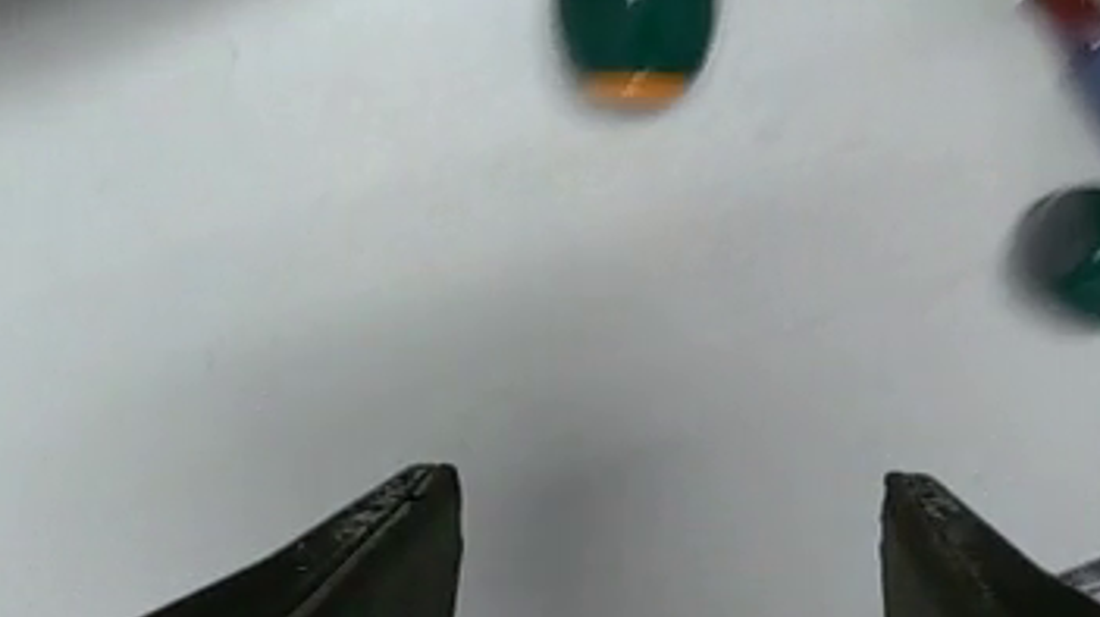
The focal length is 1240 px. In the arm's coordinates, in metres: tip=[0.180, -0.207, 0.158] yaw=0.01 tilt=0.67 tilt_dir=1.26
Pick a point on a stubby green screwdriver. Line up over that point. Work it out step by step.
Stubby green screwdriver: pixel (640, 1)
Spot straight below the gripper: (542, 278)
Offset right in the picture ≈ 0.019 m
Offset up in the picture ≈ 0.061 m
Picture right, in the arm's axes = (cos(yaw), sin(yaw)) = (cos(0.01), sin(0.01)) = (1.000, 0.010)
Picture up, in the arm's axes = (-sin(yaw), cos(yaw)) = (-0.010, 1.000)
Move = offset right * picture right + offset up * picture up = 0.019 * (1.000, 0.010) + 0.061 * (-0.010, 1.000) = (0.018, 0.061) m
Goal = tip + move = (0.180, -0.207) + (0.018, 0.061) = (0.198, -0.146) m
Length of the move = sqrt(0.018^2 + 0.061^2) = 0.064 m
Lined up already (within 0.02 m)? 0.064 >= 0.02, so no
